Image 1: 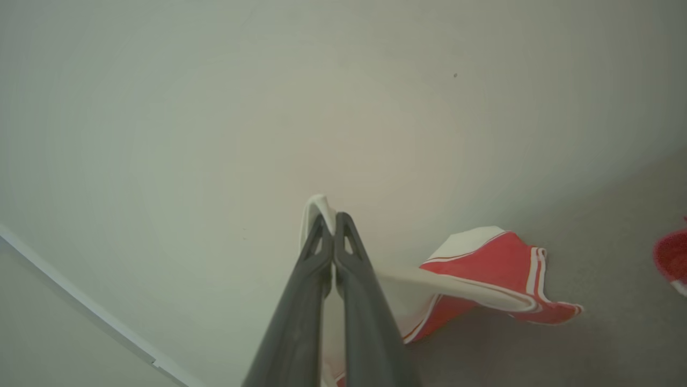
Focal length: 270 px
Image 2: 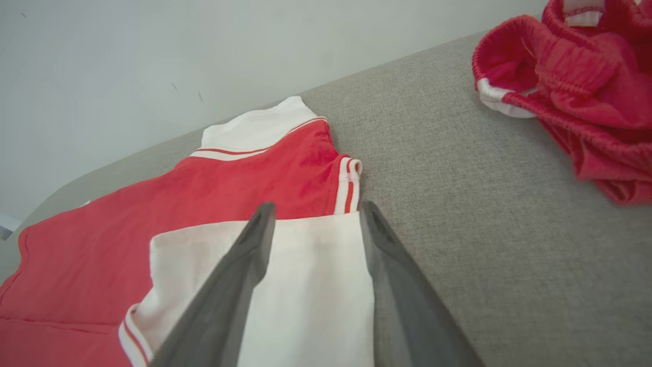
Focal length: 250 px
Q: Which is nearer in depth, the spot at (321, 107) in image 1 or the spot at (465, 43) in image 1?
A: spot at (465, 43) in image 1
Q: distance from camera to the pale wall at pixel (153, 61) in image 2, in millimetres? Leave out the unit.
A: 409
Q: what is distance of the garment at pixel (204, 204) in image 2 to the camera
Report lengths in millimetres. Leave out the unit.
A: 202
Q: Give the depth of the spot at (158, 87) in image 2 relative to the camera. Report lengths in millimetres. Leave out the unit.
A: 442
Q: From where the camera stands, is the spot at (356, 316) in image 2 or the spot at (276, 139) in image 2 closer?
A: spot at (356, 316) in image 2
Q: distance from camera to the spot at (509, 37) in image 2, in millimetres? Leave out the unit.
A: 130
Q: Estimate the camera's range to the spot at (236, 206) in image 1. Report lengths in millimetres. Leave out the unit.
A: 604
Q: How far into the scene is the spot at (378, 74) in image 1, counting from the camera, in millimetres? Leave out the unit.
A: 397
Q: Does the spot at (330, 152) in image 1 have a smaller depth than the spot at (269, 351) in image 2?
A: No.
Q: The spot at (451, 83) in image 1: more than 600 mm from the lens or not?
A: No.
